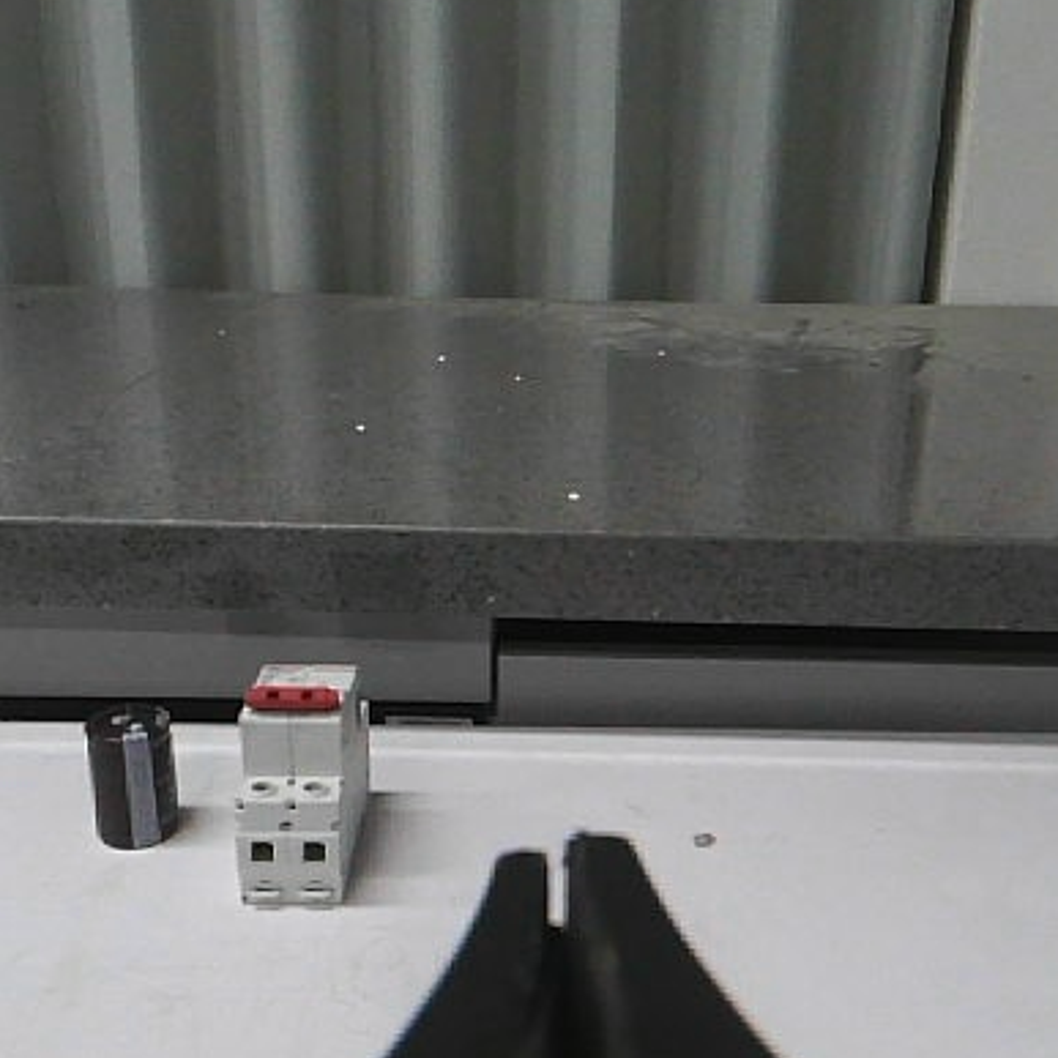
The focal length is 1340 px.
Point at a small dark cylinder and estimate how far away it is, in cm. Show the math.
Position in the image: (129, 734)
Edge pixels: (125, 703), (141, 844)
Span in the image = sqrt((141 - 125)^2 + (844 - 703)^2) = 142 px
Actual span: about 5.2 cm
Depth = focal length * actual span / span in the image = 1340 * 5.2 / 142 = 49.1 cm
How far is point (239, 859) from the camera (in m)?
0.458
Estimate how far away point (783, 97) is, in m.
1.086
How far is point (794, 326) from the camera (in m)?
1.033
